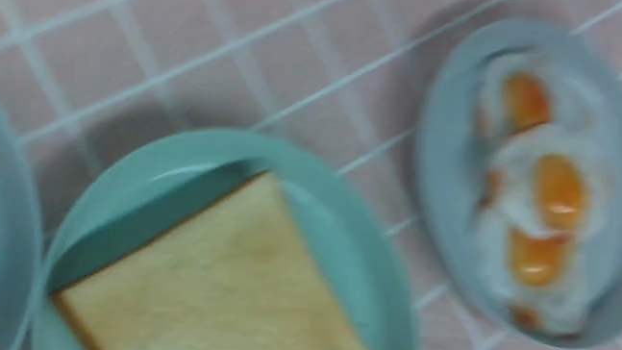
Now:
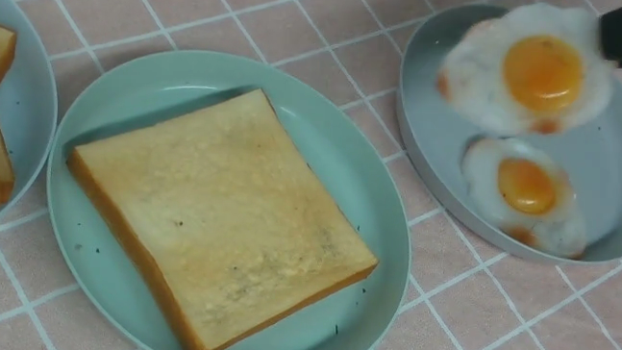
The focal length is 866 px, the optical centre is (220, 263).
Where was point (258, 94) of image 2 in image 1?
[266, 180]
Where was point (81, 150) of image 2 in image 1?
[72, 294]
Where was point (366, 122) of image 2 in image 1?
[376, 183]
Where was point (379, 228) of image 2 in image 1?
[383, 325]
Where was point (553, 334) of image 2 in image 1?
out of view
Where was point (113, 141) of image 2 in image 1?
[107, 274]
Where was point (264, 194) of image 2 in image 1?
[273, 317]
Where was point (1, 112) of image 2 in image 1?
out of view
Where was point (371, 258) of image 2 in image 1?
out of view
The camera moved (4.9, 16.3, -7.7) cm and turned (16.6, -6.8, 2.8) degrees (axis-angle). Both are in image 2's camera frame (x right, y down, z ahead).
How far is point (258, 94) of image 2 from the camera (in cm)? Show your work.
In image 1: (266, 180)
Lens distortion: small
Without the rotation = (266, 180) rotated by (-16.6, 6.8, -2.8) degrees = (374, 429)
Shift in y = 429 − 94 = 335 px
Pixels from centre = 429 − 263 = 166 px
Depth = (focal length × move down − pixels from centre × move ahead) ÷ shift = (866 × 16.3 − 166 × (-7.7)) ÷ 335 = (14115.8 − (-1278.2)) ÷ 335 = 15394 ÷ 335 = 46.0 cm
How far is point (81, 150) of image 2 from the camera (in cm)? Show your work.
In image 1: (72, 294)
Lens distortion: small
Without the rotation = (72, 294) rotated by (-16.6, 6.8, -2.8) degrees = (180, 558)
Shift in y = 558 − 150 = 408 px
Pixels from centre = 558 − 263 = 295 px
Depth = (focal length × move down − pixels from centre × move ahead) ÷ shift = (866 × 16.3 − 295 × (-7.7)) ÷ 408 = (14115.8 − (-2271.5)) ÷ 408 = 16387.3 ÷ 408 = 40.2 cm
